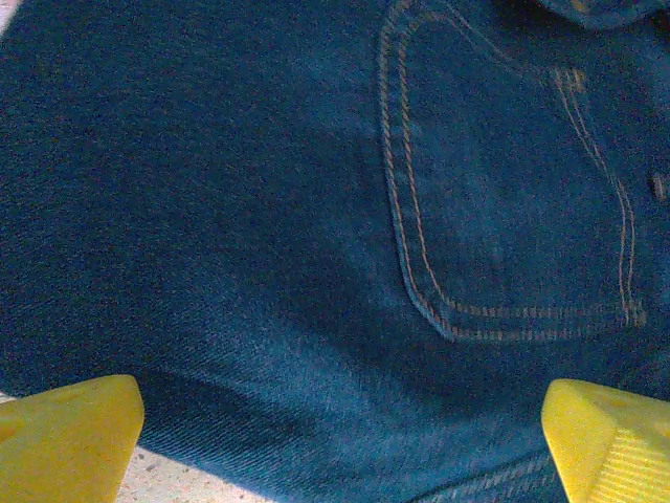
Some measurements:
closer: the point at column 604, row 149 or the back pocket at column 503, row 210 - The back pocket at column 503, row 210.
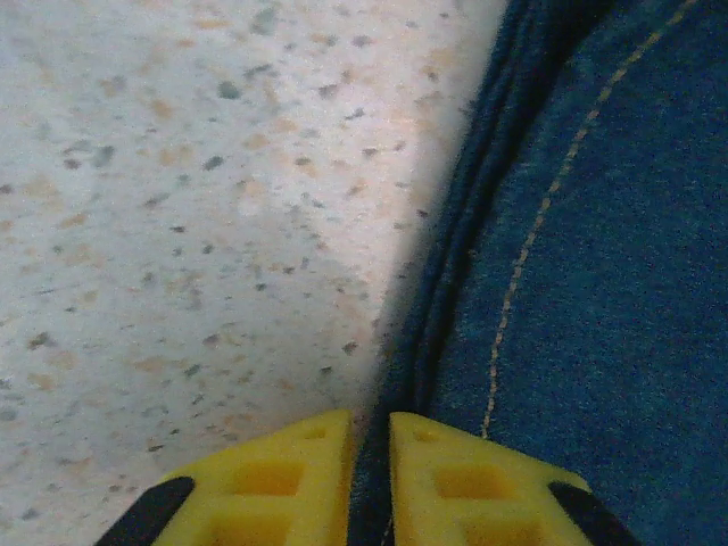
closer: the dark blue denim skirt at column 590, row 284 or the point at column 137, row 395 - The point at column 137, row 395.
